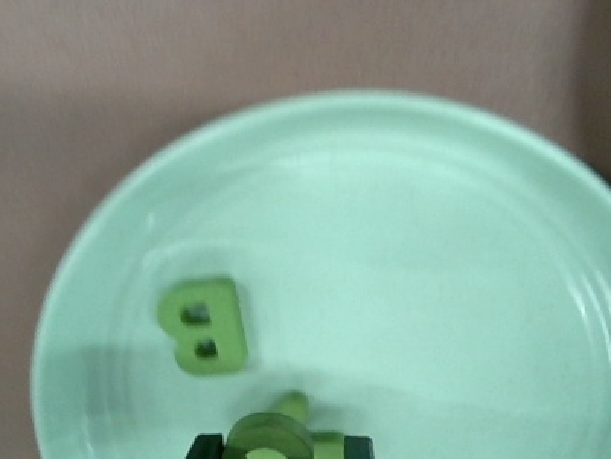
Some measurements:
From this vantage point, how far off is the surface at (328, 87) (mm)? 179 millimeters
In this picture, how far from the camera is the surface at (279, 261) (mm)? 187 millimeters
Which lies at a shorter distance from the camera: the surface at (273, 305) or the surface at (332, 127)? The surface at (332, 127)
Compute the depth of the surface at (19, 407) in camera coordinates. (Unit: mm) 210 millimeters
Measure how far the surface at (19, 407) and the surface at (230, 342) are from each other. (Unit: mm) 88 millimeters
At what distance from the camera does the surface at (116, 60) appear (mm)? 182 millimeters
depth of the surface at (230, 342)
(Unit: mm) 186 millimeters
